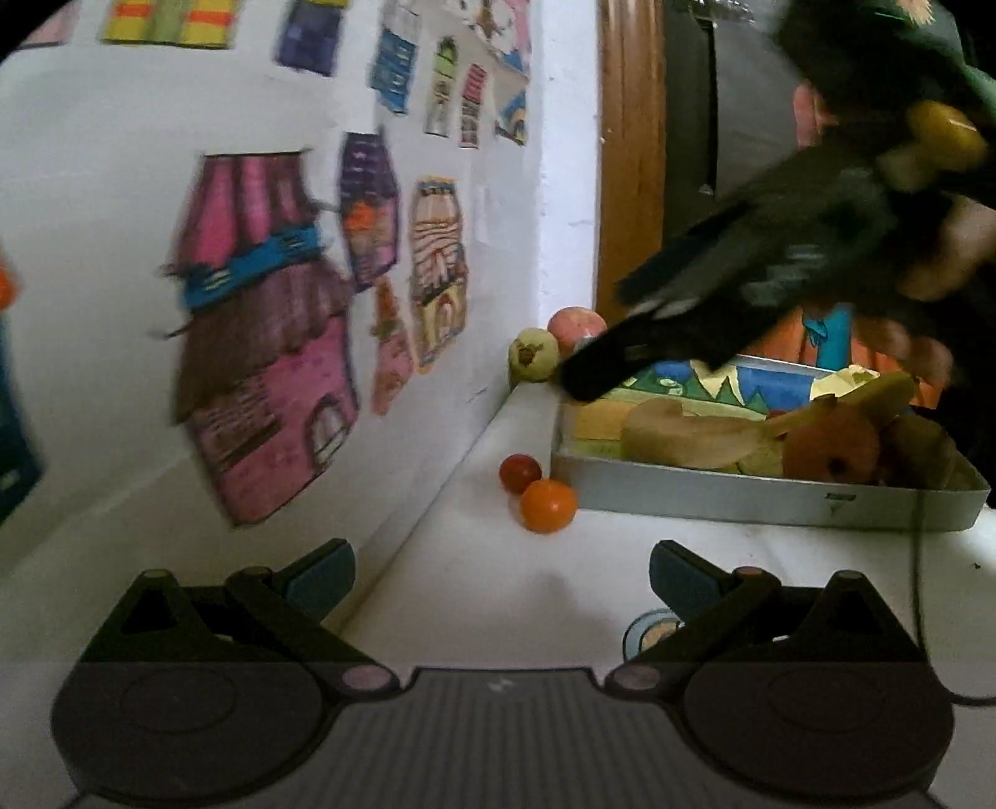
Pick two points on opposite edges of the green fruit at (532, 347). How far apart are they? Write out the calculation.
Actual size: about 5.3 cm
Endpoints: (530, 328), (536, 383)
Size in the image = sqrt((536 - 530)^2 + (383 - 328)^2) = 55 px
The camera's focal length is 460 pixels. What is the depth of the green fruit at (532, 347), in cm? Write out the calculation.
Distance from the camera = focal length * actual size / size in the image = 460 * 5.3 / 55 = 44.3 cm
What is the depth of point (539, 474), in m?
0.282
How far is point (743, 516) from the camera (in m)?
0.251
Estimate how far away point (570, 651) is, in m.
0.181
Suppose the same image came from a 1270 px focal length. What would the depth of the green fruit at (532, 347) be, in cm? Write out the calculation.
Distance from the camera = focal length * actual size / size in the image = 1270 * 5.3 / 55 = 122.4 cm
